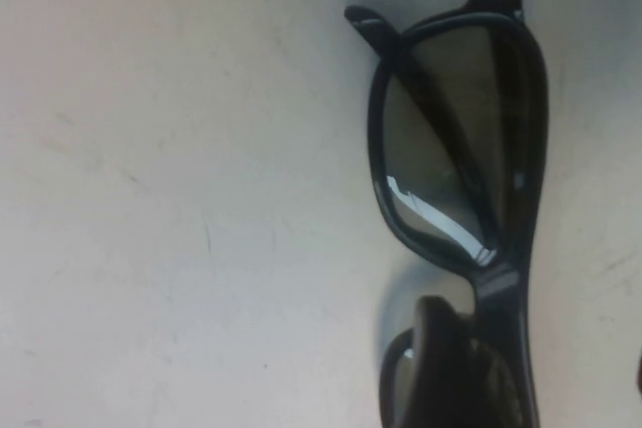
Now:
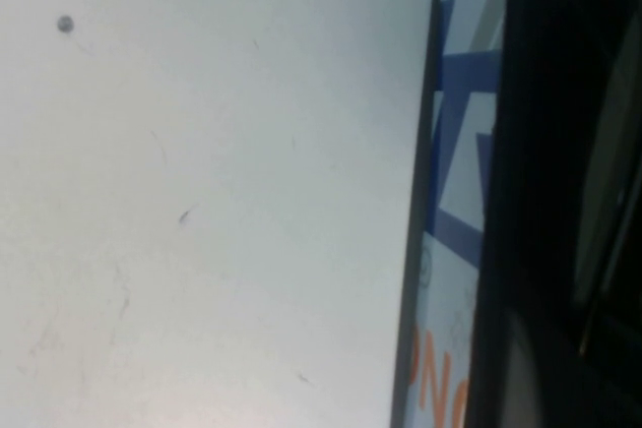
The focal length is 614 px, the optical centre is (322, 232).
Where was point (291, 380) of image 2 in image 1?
out of view
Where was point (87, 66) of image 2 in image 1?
out of view
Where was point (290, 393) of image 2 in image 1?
out of view
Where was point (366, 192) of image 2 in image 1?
out of view
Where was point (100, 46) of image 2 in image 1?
out of view
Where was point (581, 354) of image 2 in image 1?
on the gripper
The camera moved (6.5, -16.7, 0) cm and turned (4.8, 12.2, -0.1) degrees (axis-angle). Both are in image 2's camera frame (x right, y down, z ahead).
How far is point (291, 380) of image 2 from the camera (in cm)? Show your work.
In image 1: out of view, so can't triangulate
Depth ≈ 15.3 cm
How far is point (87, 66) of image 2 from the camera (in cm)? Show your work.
In image 1: out of view, so can't triangulate
Depth ≈ 13.5 cm
